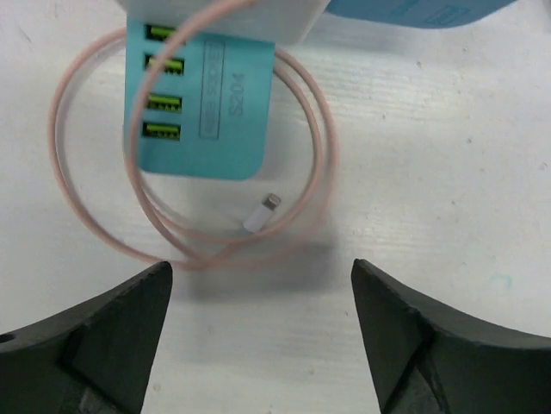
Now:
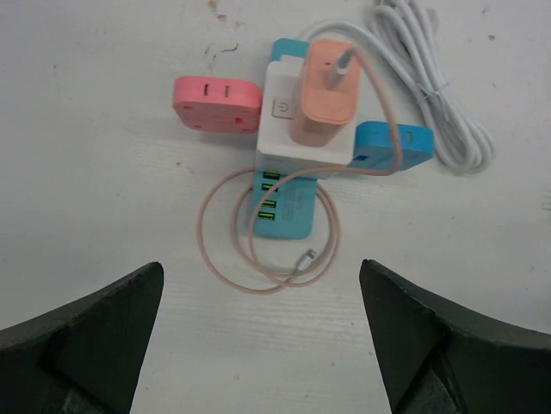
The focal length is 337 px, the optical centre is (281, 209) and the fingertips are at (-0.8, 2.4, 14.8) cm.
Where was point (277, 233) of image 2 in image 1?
[191, 168]
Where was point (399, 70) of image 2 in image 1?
out of view
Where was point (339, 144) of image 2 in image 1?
out of view
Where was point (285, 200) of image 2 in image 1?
[203, 96]
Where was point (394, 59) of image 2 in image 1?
out of view
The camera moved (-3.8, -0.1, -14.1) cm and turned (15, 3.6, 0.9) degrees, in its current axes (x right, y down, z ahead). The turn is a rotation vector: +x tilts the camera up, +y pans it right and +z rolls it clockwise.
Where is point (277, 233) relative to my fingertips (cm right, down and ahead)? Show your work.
Match in image 1: (191, 168)
Lens distortion: small
Corrected for the turn = (191, 168) rotated by (-15, -3.6, -0.9) degrees = (168, 258)
Shift in x = 168 − 277 = -109 px
Pixels from centre = 168 − 281 = -113 px
Depth = (focal length × move right − pixels from centre × move ahead) / shift = (337 × (-3.8) − (-113) × (-14.1)) / (-109) = (-1280.6 − 1593.3) / (-109) = -2873.9 / (-109) = 26.4 cm
Right of the camera = (x − centre x) × depth / focal length = (277 − 281) × 26.4 / 337 = -0.3 cm
Down from the camera = (y − centre y) × depth / focal length = (233 − 209) × 26.4 / 337 = 1.9 cm
Offset = (right, down, depth) − fingertips = (-0.3, 1.9, 26.4) − (-0.8, 2.4, 14.8) = (0.5, -0.5, 11.6) cm
Between the fingers? no
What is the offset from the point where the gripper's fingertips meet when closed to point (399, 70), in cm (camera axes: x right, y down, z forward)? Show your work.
Match in image 1: out of view, so can't triangulate
Depth by eye ≈ 30.4 cm
Right of the camera ≈ 10.7 cm
Down from the camera ≈ -12.7 cm
Offset = (right, down, depth) − fingertips = (10.7, -12.7, 30.4) − (-0.8, 2.4, 14.8) = (11.5, -15.1, 15.6) cm
Between the fingers? no
